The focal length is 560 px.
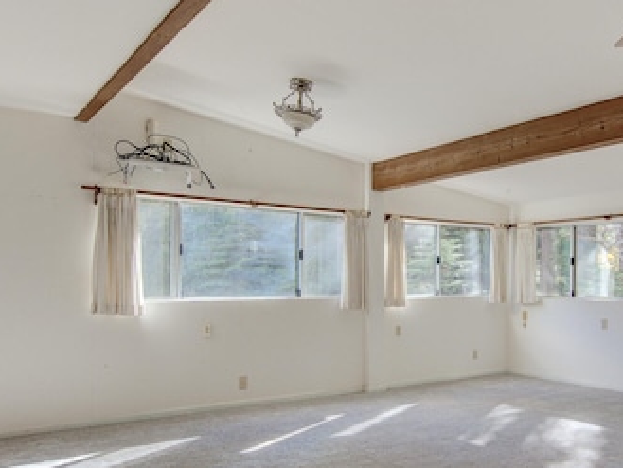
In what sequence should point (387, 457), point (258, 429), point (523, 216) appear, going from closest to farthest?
point (387, 457), point (258, 429), point (523, 216)

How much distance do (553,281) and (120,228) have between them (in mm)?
4832

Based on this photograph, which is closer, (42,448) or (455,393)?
(42,448)

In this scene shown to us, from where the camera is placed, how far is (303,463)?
3685 mm

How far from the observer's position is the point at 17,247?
4807mm

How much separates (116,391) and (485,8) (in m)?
4.09

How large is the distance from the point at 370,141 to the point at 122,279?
2440 mm

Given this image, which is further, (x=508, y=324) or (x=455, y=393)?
(x=508, y=324)

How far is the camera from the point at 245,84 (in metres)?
4.39

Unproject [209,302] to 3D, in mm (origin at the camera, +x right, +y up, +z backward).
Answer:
(-882, -634, -5343)

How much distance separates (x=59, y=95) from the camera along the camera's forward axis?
4576 millimetres

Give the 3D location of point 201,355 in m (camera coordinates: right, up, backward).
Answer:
(-0.95, -1.11, -5.29)

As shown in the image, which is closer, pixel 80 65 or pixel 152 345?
pixel 80 65

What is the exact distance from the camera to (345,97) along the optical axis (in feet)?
14.1

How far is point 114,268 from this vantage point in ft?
16.1

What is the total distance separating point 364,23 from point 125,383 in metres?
3.54

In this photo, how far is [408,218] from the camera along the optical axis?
646 cm

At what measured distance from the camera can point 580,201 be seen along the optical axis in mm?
6206

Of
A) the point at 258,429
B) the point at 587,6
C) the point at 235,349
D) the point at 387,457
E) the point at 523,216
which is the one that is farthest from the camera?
the point at 523,216

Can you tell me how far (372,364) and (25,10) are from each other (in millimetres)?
4252

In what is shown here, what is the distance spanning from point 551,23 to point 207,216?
11.6ft

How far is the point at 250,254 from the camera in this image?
5.64m

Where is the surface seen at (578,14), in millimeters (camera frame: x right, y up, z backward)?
(1325, 1091, -2692)
